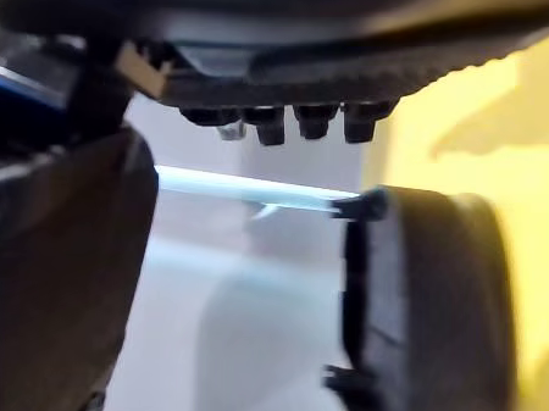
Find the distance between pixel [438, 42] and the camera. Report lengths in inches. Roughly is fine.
Depth: 2 in.

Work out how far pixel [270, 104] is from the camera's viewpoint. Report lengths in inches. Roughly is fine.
Looks like 3 in.

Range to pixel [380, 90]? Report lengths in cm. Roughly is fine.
It's 7 cm away.

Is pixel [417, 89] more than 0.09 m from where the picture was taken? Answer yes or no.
No.

